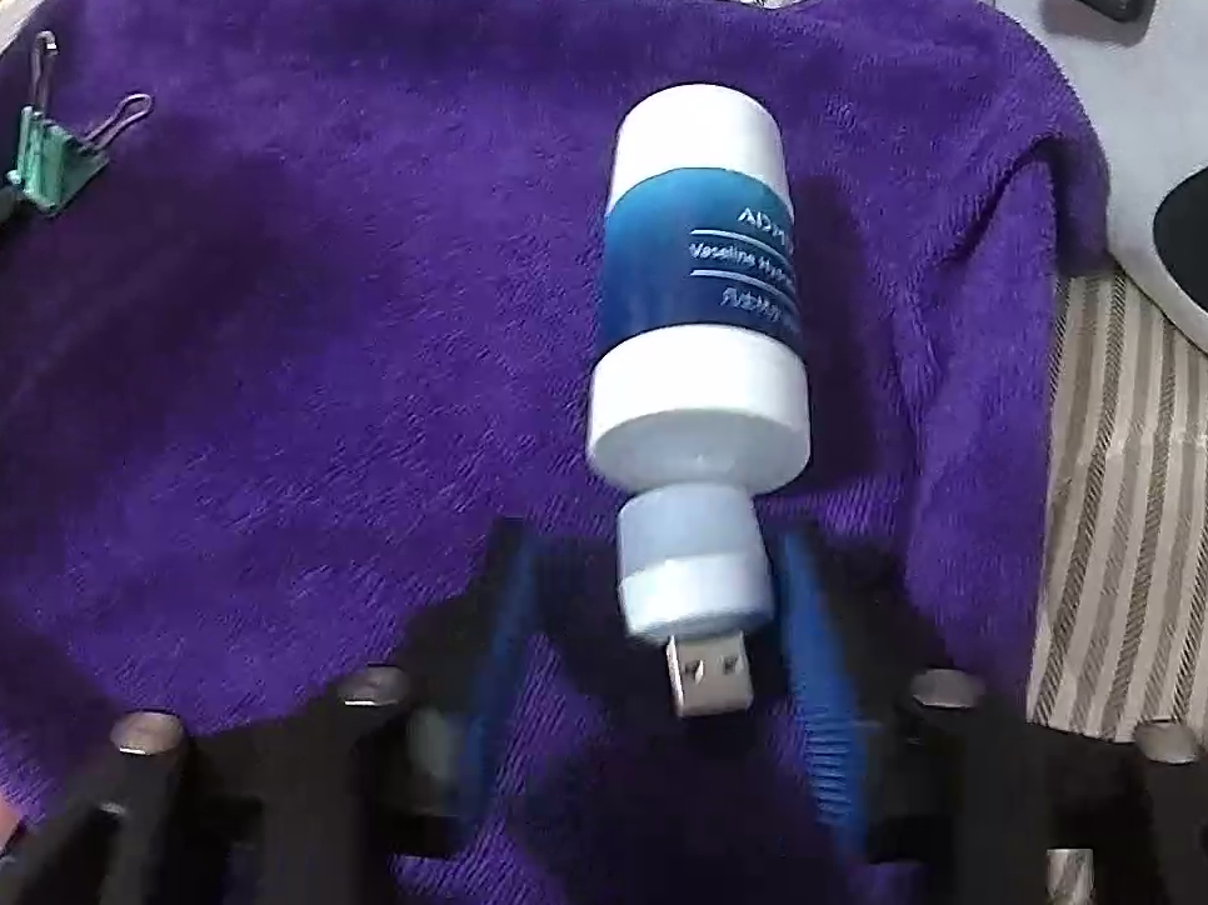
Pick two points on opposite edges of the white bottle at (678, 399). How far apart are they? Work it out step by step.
Physical size ≈ 3.3 cm
Endpoints: (590, 399), (807, 399)
Apparent size = 807 − 590 = 217 px
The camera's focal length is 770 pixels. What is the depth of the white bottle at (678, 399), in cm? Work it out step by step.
Depth = focal length × physical size ÷ apparent size = 770 × 3.3 ÷ 217 = 11.7 cm
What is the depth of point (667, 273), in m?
0.124
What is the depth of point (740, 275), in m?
0.122
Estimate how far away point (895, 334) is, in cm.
15.3
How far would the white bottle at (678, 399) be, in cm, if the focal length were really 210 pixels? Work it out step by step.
Depth = focal length × physical size ÷ apparent size = 210 × 3.3 ÷ 217 = 3.2 cm
